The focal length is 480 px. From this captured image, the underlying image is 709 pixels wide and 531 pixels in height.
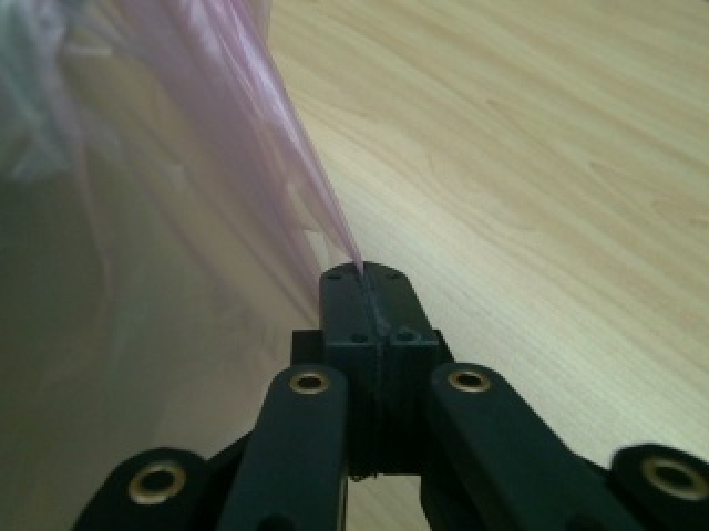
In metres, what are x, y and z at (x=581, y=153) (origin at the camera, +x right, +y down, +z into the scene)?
(0.132, -0.066, 0.292)

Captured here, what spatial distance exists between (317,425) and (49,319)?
238 millimetres

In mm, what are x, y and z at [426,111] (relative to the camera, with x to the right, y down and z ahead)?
(46, -100, 315)

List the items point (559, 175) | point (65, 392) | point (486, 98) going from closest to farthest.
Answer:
point (65, 392)
point (559, 175)
point (486, 98)

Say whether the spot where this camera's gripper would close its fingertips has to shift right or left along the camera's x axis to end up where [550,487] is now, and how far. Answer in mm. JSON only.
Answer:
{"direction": "right", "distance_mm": 20}

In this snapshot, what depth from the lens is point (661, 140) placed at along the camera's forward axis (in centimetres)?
29.5

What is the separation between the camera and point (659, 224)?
26.5 centimetres

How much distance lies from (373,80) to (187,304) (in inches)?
7.84

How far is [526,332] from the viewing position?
23.6 cm

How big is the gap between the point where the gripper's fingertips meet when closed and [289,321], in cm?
13.3

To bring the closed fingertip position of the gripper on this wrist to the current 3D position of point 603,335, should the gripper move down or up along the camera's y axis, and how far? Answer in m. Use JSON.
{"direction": "down", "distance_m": 0.024}

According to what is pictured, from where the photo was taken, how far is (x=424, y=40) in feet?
1.16

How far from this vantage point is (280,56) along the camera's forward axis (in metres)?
0.35

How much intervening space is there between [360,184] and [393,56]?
4.73 inches

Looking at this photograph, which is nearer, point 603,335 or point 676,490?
point 676,490

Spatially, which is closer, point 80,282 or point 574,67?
point 80,282

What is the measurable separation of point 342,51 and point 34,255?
0.25m

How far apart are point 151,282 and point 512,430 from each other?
0.740 feet

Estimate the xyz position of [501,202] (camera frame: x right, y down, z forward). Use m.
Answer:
(0.082, -0.035, 0.276)

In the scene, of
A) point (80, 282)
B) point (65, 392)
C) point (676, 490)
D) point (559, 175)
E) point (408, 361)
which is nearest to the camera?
point (676, 490)

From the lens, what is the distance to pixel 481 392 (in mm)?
69

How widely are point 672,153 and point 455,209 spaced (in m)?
0.13

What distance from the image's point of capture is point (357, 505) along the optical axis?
7.83 inches

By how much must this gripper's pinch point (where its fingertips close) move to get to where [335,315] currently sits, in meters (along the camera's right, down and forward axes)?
(-0.004, 0.001, -0.021)

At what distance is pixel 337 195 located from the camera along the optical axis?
28.2 cm

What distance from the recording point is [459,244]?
0.861 ft

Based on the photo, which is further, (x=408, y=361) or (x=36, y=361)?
(x=36, y=361)
